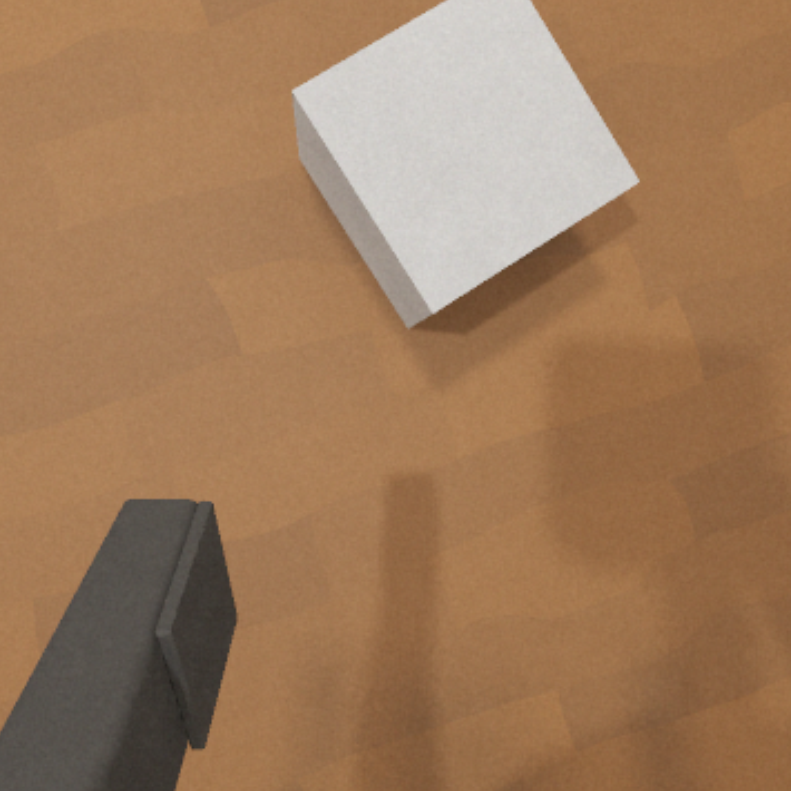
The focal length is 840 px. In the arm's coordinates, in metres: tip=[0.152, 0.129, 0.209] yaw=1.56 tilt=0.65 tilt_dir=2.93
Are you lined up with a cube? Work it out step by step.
Cube: pixel (455, 145)
Where the gripper would land if lowered vertically: (405, 450)
Error right in the picture ≈ 0.005 m
Error up in the picture ≈ 0.073 m
Picture right, in the arm's axes = (cos(yaw), sin(yaw)) = (cos(1.56), sin(1.56)) = (0.011, 1.000)
Picture up, in the arm's axes = (-sin(yaw), cos(yaw)) = (-1.000, 0.011)
Move = error right * picture right + error up * picture up = 0.005 * (0.011, 1.000) + 0.073 * (-1.000, 0.011) = (-0.073, 0.006) m
New position = tip + move = (0.152, 0.129) + (-0.073, 0.006) = (0.079, 0.135) m
Distance to move = sqrt((-0.073)^2 + 0.006^2) = 0.073 m
Lined up (within 0.02 m)? 0.073 >= 0.02, so no
